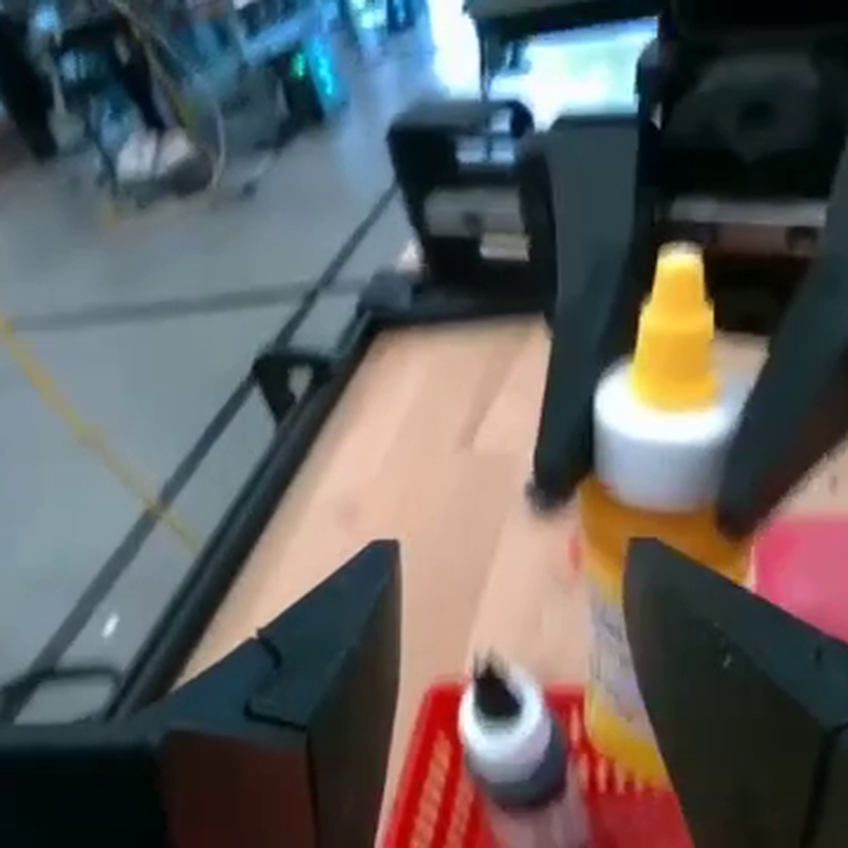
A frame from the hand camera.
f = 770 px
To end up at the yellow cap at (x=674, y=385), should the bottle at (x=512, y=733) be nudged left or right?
right
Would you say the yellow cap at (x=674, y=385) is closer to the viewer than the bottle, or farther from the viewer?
closer
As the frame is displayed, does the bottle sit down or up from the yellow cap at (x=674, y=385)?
down
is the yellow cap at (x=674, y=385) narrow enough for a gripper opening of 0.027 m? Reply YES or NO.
YES
